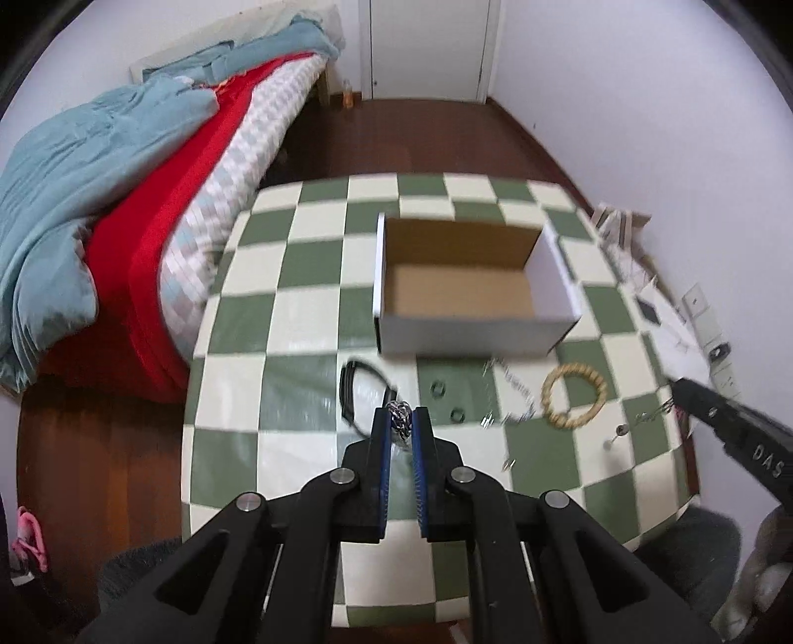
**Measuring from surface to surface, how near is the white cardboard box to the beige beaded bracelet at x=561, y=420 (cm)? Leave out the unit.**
2

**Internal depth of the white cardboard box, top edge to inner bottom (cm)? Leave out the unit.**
7

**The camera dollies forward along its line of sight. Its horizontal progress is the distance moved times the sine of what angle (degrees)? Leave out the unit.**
31

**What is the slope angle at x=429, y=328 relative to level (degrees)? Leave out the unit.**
90

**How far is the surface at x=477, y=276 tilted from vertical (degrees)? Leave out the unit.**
87

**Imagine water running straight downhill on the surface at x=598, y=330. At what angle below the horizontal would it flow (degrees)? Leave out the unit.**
0

